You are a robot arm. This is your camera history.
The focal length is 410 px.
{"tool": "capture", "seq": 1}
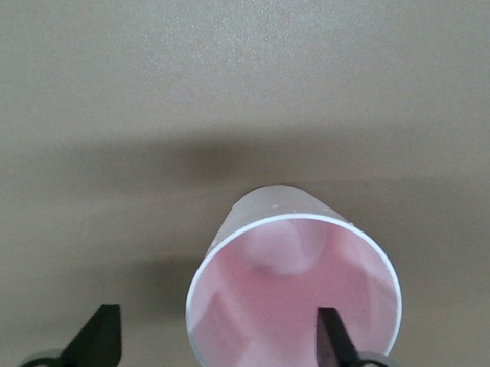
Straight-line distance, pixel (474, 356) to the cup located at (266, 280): 0.138 m.
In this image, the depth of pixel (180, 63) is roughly 0.202 m.
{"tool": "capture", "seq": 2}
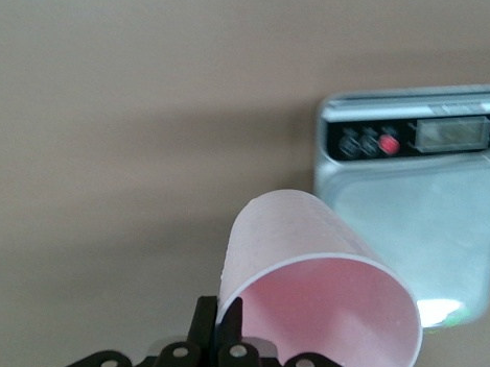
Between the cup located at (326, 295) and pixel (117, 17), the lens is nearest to the cup located at (326, 295).
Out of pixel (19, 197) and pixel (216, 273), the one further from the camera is pixel (216, 273).
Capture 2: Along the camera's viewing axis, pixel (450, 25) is 0.287 m out.
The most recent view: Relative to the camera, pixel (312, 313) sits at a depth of 0.205 m.
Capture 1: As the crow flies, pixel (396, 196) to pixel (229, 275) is 0.100 m.
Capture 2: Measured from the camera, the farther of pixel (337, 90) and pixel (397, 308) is pixel (337, 90).
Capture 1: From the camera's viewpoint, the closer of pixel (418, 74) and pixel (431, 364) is pixel (418, 74).
